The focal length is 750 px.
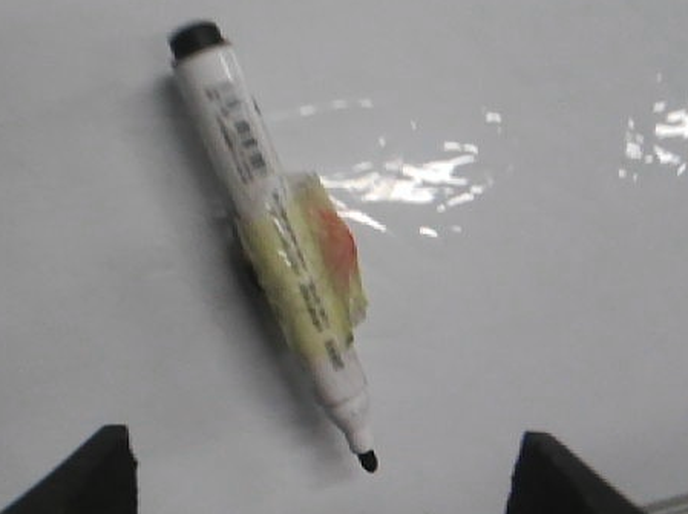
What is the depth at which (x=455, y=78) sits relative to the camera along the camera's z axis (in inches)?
8.78

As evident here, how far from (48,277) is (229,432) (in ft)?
0.22

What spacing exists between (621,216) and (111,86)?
157 mm

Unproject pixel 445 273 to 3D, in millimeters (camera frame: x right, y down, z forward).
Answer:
(31, 5, 230)

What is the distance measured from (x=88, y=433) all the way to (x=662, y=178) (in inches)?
7.50

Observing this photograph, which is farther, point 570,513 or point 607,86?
point 607,86

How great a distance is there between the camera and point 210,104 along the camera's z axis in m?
0.18

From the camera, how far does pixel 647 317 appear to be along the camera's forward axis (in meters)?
0.25

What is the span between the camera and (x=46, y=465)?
0.21 metres

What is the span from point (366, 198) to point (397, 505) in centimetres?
9.8

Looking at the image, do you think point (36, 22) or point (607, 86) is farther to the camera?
point (607, 86)

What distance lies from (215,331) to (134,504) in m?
0.11

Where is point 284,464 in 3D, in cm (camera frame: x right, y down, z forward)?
(-1.8, 6.3, 22.8)

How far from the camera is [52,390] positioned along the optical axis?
212mm

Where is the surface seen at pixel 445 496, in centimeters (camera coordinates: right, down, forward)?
(3.2, 7.6, 24.1)

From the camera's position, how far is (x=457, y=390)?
236 mm

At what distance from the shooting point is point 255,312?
22.1 centimetres

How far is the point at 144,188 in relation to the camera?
21.0 centimetres

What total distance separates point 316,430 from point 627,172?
0.12 meters

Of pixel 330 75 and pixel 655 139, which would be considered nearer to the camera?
pixel 330 75

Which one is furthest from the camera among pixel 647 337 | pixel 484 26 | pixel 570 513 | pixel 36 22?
pixel 647 337

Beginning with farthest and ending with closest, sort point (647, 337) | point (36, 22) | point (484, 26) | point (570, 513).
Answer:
point (647, 337), point (484, 26), point (36, 22), point (570, 513)

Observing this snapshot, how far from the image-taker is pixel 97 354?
213mm
